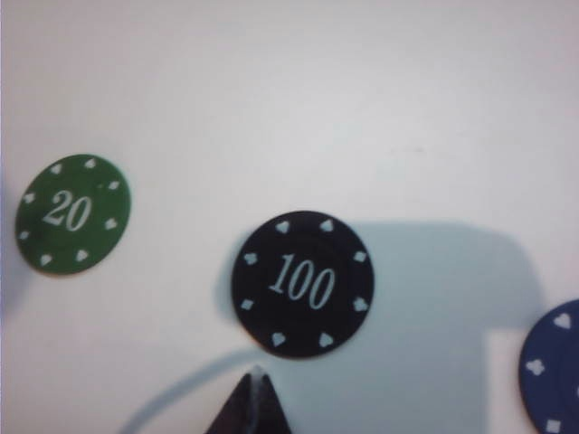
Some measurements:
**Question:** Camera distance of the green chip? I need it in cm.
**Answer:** 12.9 centimetres

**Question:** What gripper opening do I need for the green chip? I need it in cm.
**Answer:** 3.9 centimetres

